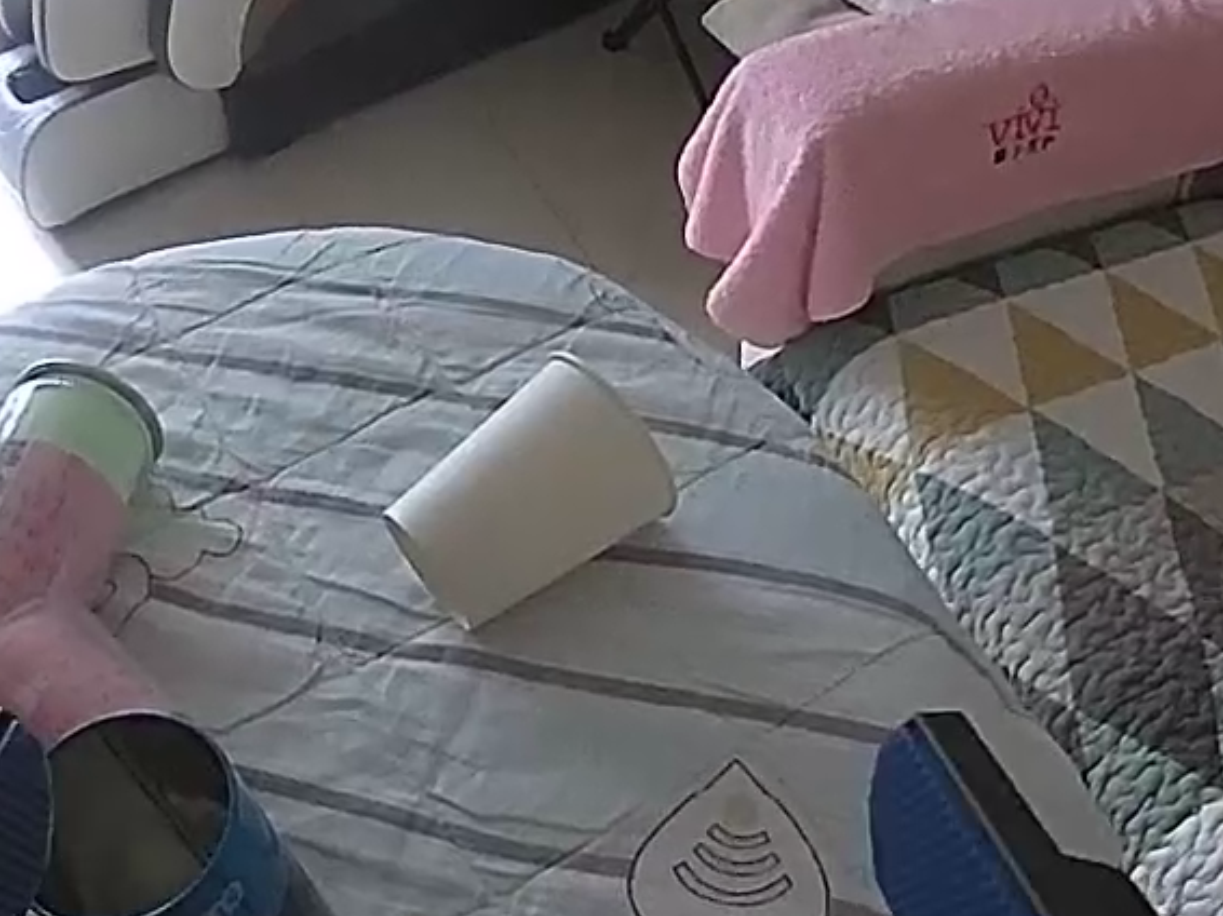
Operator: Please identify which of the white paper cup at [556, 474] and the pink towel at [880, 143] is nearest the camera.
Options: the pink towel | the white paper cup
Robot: the white paper cup
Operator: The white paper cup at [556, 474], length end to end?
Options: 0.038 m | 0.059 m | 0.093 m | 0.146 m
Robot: 0.093 m
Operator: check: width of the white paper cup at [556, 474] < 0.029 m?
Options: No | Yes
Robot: No
